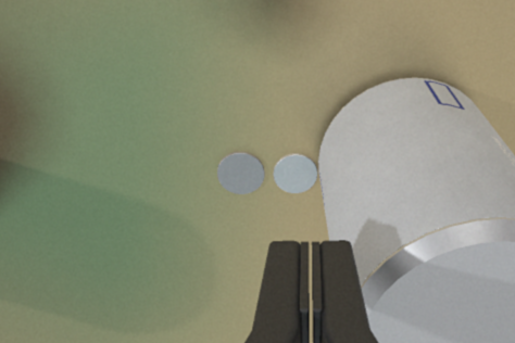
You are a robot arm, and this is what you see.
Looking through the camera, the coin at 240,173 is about twenty-five centimetres away.
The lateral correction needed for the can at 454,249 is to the right.
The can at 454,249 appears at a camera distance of fifteen centimetres.
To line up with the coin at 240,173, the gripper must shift left.
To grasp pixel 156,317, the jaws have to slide left.
